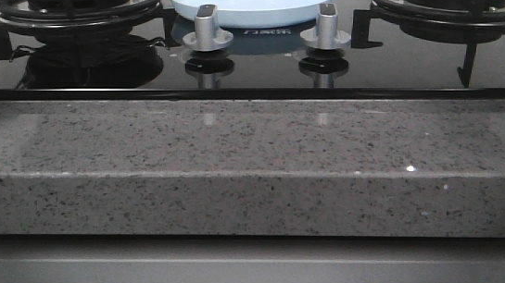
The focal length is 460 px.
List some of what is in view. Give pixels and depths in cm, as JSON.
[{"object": "black glass cooktop", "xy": [260, 64], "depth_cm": 85.2}]
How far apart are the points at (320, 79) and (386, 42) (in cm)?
51.0
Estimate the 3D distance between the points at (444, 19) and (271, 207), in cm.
30.9
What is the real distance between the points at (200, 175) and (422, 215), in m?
0.119
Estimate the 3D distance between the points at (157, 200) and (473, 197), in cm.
16.4
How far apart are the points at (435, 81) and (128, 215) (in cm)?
74.1
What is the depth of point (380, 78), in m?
0.849
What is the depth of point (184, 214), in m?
0.243
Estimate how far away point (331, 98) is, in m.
0.309
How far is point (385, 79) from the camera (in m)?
0.849
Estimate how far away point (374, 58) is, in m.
0.835
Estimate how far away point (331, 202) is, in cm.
23.8
